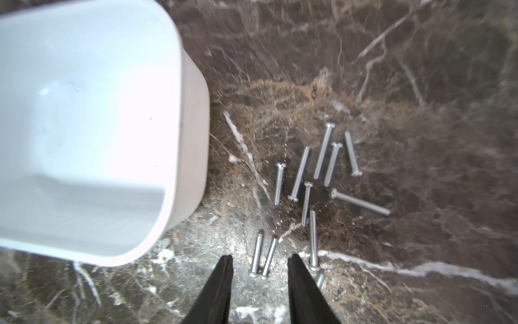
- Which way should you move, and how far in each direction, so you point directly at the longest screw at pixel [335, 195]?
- right 2.3 in; up 0.2 in
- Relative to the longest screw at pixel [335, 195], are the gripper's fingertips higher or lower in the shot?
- lower
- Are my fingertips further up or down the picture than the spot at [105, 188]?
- down
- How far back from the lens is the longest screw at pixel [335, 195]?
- 5.5 in
